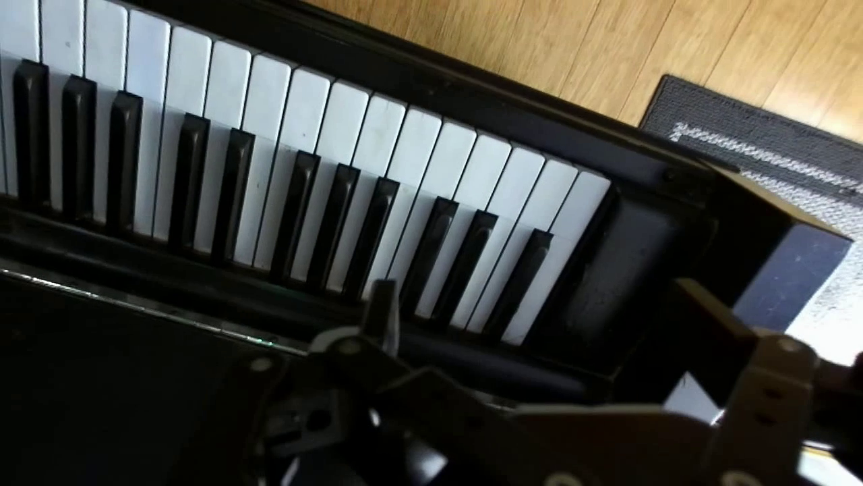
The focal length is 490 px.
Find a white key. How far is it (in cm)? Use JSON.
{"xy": [588, 190], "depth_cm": 32.4}
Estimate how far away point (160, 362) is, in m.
0.286
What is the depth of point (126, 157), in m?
0.312
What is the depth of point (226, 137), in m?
0.314
